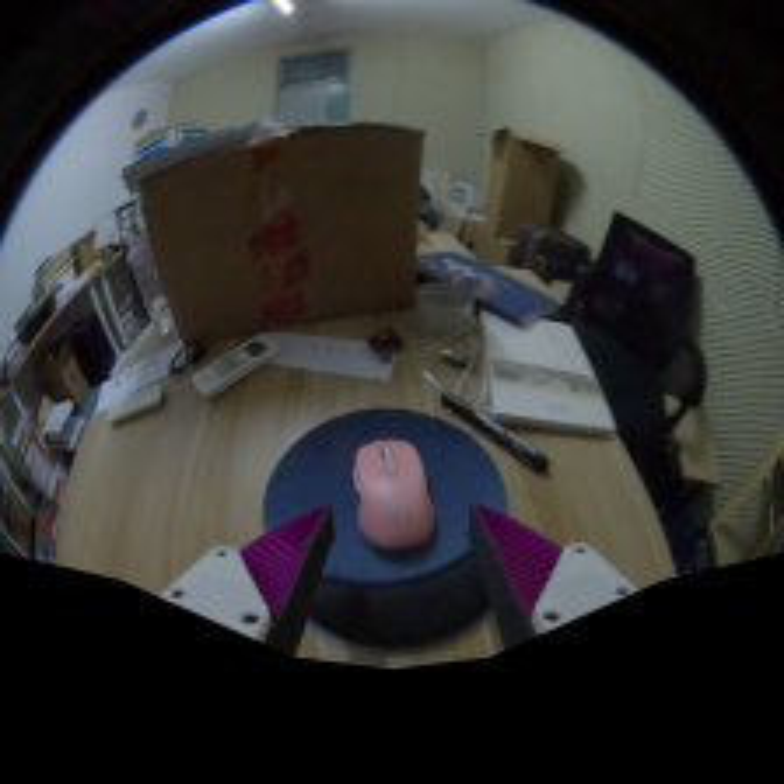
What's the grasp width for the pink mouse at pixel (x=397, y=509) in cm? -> about 5.1 centimetres
